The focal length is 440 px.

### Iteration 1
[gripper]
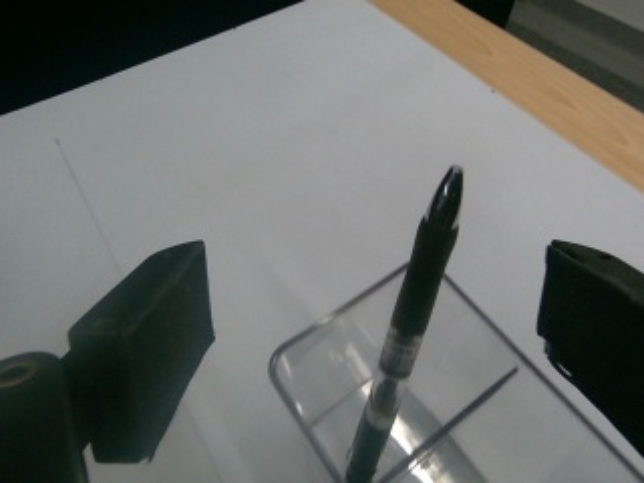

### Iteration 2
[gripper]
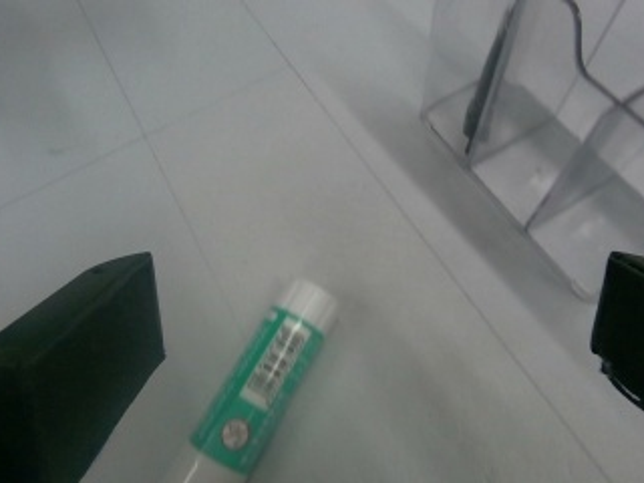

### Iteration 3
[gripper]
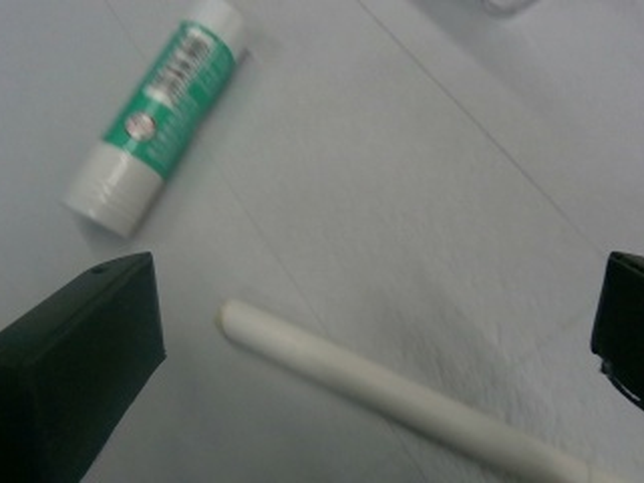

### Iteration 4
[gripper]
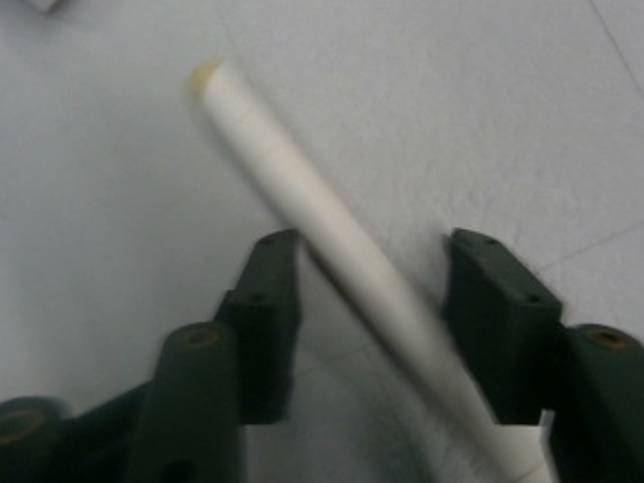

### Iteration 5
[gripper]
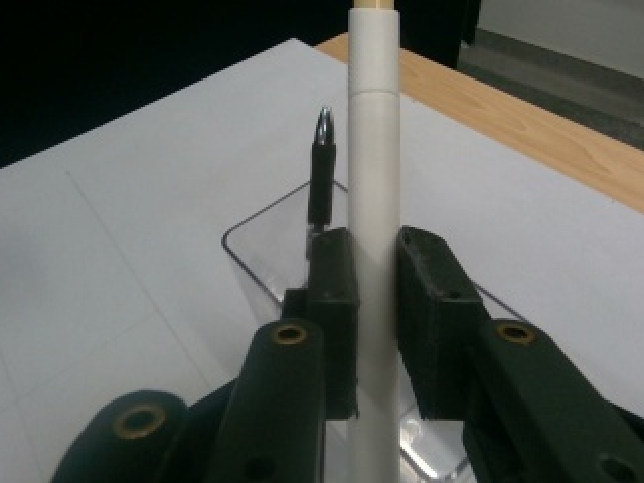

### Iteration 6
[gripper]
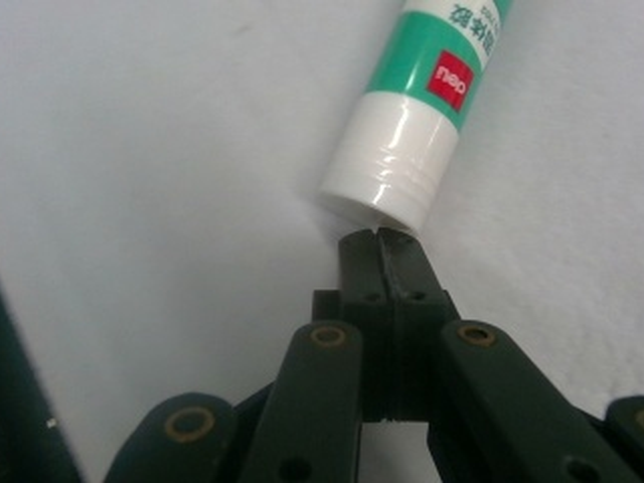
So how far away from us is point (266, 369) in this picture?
11.4 cm
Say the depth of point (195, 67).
13.0 cm
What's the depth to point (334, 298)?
8.4 cm
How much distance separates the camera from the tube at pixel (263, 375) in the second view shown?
15.8 cm
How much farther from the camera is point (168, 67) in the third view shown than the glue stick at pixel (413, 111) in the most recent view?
5.7 cm
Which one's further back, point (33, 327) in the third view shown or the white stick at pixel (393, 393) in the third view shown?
The white stick at pixel (393, 393) in the third view shown
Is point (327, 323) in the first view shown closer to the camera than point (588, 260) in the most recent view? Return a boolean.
False
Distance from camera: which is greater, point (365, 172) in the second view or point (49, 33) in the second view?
Point (49, 33) in the second view
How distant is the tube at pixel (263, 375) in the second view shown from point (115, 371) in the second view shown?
8.9 cm
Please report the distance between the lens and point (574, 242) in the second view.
19.1 cm
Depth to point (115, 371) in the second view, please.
7.4 cm
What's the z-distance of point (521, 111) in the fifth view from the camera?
43.3 cm
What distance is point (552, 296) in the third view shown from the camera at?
14.3 cm
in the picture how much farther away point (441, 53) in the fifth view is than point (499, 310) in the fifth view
107.7 cm
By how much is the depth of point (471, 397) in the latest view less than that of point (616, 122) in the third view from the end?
5.1 cm
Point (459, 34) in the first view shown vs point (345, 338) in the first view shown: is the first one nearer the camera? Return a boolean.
False
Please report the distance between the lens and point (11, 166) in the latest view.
13.4 cm
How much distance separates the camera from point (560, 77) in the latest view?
11.5 cm
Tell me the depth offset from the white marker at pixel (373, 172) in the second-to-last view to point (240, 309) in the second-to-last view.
19.6 cm
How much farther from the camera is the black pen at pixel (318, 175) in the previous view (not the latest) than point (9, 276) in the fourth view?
8.4 cm
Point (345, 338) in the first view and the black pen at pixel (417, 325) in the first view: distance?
9.9 cm
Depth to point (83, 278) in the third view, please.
7.9 cm
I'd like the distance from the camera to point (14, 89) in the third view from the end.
12.1 cm
